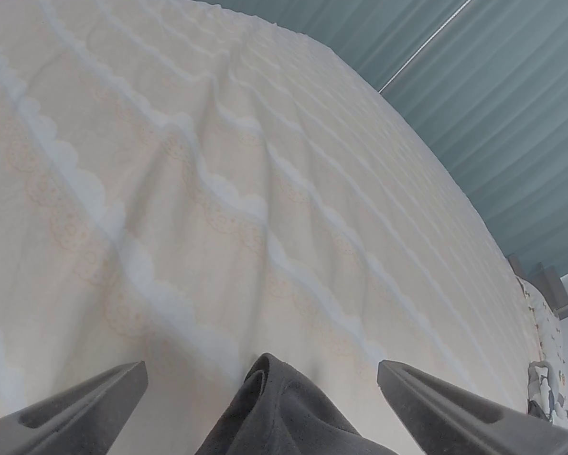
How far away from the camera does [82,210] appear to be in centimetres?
9.9

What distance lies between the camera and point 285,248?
16.6 centimetres

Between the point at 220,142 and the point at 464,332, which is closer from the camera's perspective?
the point at 220,142

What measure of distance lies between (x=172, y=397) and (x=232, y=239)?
0.089 metres

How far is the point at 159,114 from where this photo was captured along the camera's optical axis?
0.546 feet

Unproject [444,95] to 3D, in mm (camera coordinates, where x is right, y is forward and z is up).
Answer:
(882, 1147, 722)

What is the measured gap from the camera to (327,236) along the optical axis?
20.0cm

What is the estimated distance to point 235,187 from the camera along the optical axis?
0.167m

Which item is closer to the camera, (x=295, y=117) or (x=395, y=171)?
(x=295, y=117)

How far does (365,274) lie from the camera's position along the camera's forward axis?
207mm

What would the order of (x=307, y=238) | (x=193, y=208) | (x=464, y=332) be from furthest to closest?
(x=464, y=332) → (x=307, y=238) → (x=193, y=208)

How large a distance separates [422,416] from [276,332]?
8.6 cm

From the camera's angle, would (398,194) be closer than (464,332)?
No

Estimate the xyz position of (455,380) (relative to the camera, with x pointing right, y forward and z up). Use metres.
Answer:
(0.193, 0.214, -0.163)

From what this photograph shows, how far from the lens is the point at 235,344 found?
11.1 centimetres

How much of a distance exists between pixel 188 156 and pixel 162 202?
39 mm

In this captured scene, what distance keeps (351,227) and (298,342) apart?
0.129 meters

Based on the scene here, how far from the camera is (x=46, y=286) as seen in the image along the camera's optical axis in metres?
0.073

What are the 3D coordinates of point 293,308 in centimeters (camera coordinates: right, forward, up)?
(0.6, 14.4, -4.8)

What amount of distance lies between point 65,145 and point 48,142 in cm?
1.1

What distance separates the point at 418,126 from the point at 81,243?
158.9 centimetres

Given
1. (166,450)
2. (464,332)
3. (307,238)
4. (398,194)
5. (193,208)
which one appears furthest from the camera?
(398,194)

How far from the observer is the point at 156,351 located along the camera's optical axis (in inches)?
3.51
